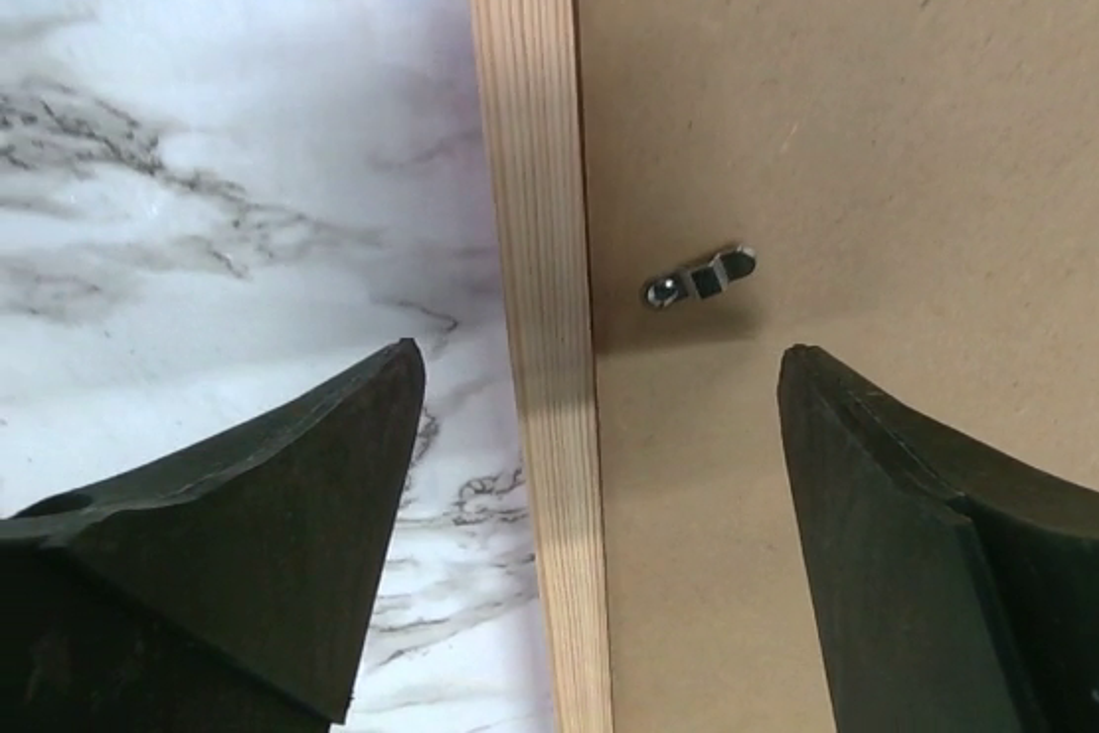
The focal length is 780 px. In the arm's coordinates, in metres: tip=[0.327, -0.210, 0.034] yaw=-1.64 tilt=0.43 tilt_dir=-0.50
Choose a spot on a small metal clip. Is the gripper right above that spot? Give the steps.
Small metal clip: at (704, 279)
Where the gripper would land: (594, 328)
Error right in the image: about 0.022 m
Error up in the image: about 0.011 m
Image right, in the arm's axes = (cos(yaw), sin(yaw)) = (cos(-1.64), sin(-1.64)) = (-0.069, -0.998)
Image up, in the arm's axes = (-sin(yaw), cos(yaw)) = (0.998, -0.069)
Move = error right * image right + error up * image up = 0.022 * (-0.069, -0.998) + 0.011 * (0.998, -0.069) = (0.009, -0.023) m
Target = tip + move = (0.327, -0.210) + (0.009, -0.023) = (0.336, -0.233) m
Distance to move = sqrt(0.009^2 + (-0.023)^2) = 0.025 m
Lined up (within 0.02 m)? 0.025 >= 0.02, so no
